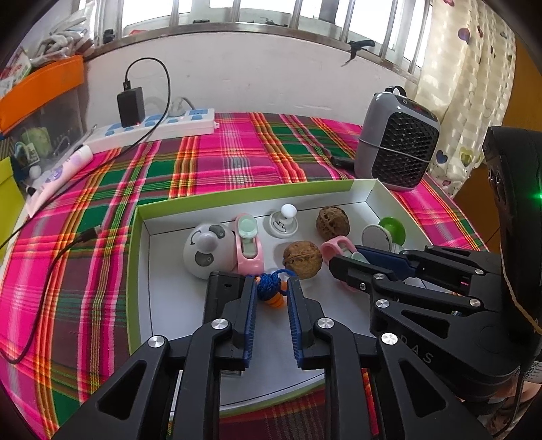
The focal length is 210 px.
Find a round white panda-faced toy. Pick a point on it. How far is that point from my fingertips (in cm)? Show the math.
Where the fingertips would meet: pixel (270, 284), depth ≈ 13.1 cm
Round white panda-faced toy: pixel (209, 246), depth ≈ 14.0 cm
Forward = object depth - fingertip depth = 14.0 - 13.1 = 0.9 cm
Right of the fingertips ≈ -4.2 cm
Down from the fingertips ≈ -2.3 cm
Distance = sqrt(forward^2 + right^2 + down^2) = sqrt(0.9^2 + (-4.2)^2 + (-2.3)^2) = 4.9 cm
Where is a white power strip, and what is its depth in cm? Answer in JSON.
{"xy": [194, 123], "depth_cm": 28.5}
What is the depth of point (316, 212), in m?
0.20
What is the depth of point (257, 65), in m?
0.37
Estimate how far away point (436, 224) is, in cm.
23.4
